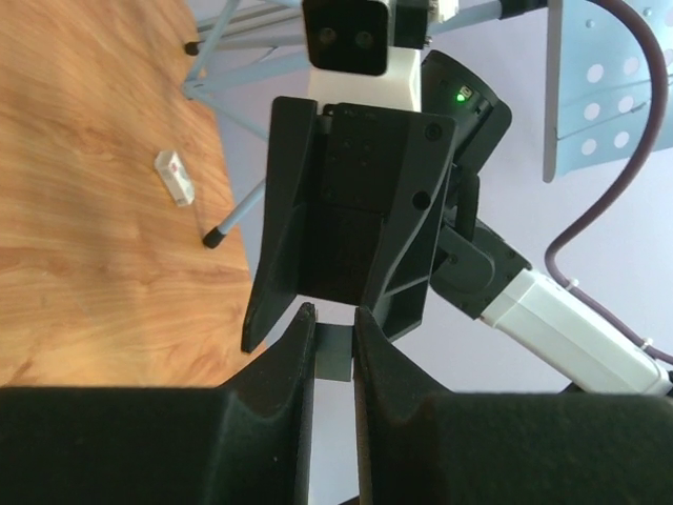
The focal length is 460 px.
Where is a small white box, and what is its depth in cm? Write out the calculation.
Location: (169, 167)
Edge pixels: (161, 151), (188, 205)
Size in pixels = √((188 - 161)² + (205 - 151)²) = 60 px
Real size ≈ 6.3 cm
Distance from the camera = focal length × real size / size in pixels = 460 × 6.3 / 60 = 48.3 cm
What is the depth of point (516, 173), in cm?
74.9
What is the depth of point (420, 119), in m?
0.206
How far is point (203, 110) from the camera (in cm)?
69.9
